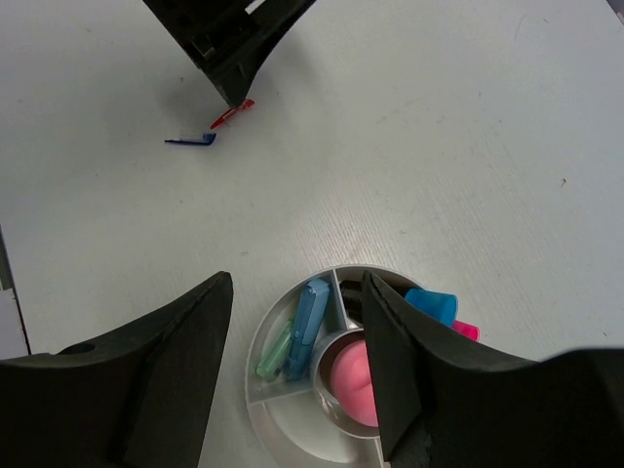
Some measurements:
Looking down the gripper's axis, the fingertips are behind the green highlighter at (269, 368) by 2.1 centimetres.
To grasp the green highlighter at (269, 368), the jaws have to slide left.
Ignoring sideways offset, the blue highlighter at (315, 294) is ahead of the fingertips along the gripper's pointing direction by 5.8 centimetres.
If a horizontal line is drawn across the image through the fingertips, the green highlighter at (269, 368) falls below it.
